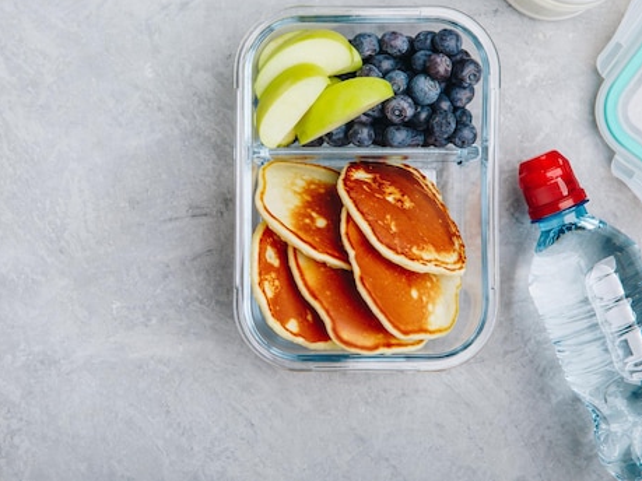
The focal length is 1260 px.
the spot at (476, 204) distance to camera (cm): 76
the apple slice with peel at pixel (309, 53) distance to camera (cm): 73
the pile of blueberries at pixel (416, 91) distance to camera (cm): 72
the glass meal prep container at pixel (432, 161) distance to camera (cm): 76
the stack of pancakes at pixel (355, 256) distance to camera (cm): 71
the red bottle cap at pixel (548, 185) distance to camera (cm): 74
